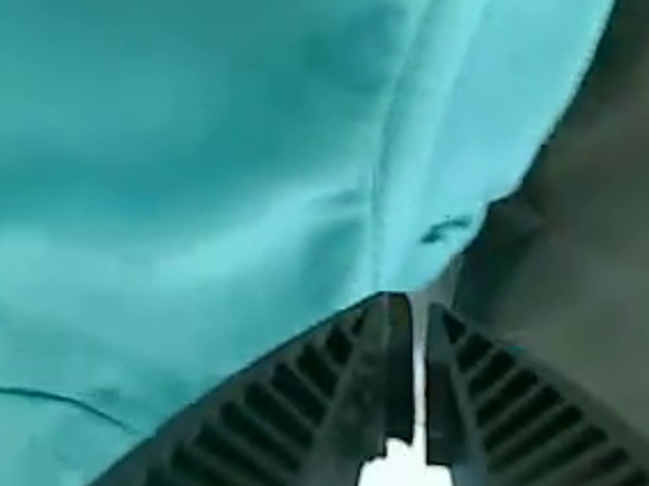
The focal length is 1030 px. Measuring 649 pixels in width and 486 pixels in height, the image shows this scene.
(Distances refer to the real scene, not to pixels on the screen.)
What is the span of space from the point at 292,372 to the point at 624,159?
0.261 ft

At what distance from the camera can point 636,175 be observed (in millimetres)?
168

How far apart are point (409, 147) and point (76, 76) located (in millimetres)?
55

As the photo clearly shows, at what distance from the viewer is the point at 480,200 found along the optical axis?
0.567ft

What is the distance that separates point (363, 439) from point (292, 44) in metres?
0.07

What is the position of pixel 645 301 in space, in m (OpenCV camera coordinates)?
(0.054, 0.010, 0.169)

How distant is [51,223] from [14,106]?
20 mm

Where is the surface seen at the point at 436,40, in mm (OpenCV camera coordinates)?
(18, -32, 162)

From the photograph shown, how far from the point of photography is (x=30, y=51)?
174 millimetres

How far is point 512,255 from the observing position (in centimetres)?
17.4

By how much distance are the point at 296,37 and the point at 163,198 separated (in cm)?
3.4

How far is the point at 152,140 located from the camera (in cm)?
17.5

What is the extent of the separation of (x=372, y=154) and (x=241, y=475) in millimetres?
77

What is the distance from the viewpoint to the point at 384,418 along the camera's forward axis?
12.7 centimetres

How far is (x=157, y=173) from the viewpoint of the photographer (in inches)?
6.91

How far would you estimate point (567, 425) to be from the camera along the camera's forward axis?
0.344 feet

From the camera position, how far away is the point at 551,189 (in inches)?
6.77

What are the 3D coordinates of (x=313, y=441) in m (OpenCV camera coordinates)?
(-0.001, 0.020, 0.106)
